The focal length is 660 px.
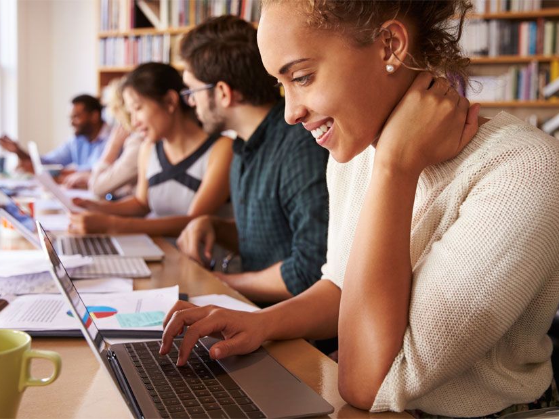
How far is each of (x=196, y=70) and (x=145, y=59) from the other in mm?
3121

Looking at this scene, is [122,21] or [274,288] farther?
[122,21]

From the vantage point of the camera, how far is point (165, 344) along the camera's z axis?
852 mm

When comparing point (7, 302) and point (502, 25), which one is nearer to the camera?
point (7, 302)

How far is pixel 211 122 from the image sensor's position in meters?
2.02

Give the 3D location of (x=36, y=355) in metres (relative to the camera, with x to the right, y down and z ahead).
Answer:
(-0.22, 0.14, 0.61)

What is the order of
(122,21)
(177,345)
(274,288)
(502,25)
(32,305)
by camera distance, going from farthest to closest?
(122,21), (502,25), (274,288), (32,305), (177,345)

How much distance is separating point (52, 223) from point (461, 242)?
1.65 meters

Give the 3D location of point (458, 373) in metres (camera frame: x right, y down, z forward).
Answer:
(0.21, 0.20, 0.79)

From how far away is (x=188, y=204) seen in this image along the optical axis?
7.96 feet

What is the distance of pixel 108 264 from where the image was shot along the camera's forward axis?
1482 millimetres

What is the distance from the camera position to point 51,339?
0.96m

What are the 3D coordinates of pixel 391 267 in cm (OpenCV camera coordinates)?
(14, 7, 80)

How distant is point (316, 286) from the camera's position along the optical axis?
3.61ft

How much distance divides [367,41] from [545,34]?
3.54 meters

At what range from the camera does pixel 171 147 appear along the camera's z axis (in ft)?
8.26

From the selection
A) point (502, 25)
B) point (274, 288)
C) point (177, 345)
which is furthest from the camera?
point (502, 25)

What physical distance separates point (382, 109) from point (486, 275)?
0.27 metres

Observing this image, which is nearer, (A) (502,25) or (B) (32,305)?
(B) (32,305)

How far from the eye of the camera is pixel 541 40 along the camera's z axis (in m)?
3.97

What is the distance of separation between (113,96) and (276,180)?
2.14m

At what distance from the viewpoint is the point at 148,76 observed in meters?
2.51

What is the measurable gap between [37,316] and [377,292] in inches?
21.9
